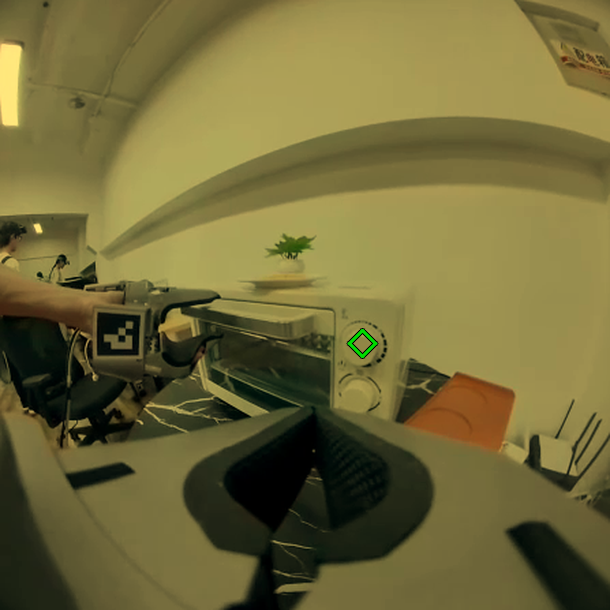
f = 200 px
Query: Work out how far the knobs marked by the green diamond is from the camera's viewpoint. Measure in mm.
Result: Approximately 209 mm.
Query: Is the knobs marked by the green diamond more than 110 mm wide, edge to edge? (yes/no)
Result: no
